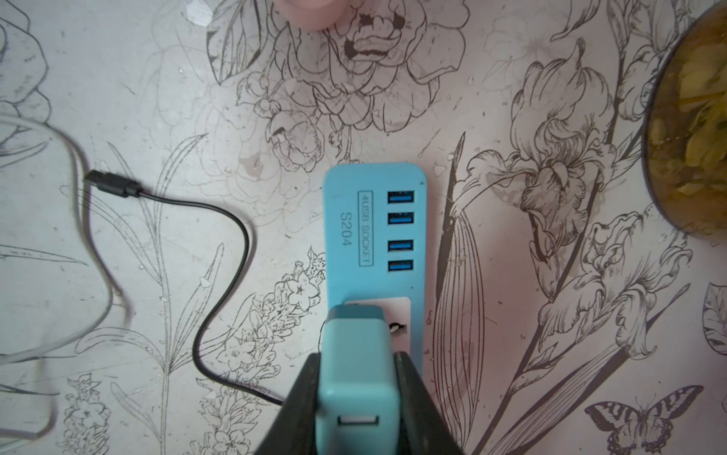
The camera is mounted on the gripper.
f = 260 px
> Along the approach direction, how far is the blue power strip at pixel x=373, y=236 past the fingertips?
0.041 m
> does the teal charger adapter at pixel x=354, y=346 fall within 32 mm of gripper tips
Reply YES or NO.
YES
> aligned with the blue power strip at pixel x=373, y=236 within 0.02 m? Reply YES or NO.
NO
